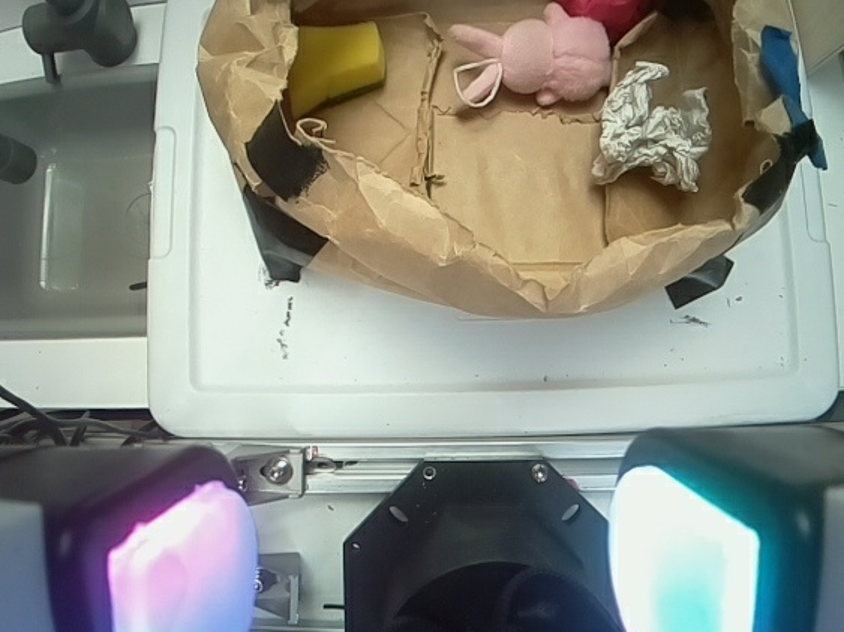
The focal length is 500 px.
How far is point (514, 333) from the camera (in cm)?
28.2
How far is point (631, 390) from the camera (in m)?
0.276
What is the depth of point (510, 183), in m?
0.286
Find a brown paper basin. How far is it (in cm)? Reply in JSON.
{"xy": [408, 235], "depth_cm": 17.1}
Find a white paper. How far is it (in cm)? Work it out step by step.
Position in the image: (651, 126)
Endpoints: (600, 119), (710, 138)
Span in pixels = √((710 − 600)² + (138 − 119)²) = 112 px
True span ≈ 5.7 cm
Depth = focal length × true span / span in pixels = 500 × 5.7 / 112 = 25.4 cm
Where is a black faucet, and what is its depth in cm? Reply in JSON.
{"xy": [33, 26], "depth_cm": 28.8}
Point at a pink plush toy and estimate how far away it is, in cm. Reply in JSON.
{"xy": [535, 56], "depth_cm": 26.2}
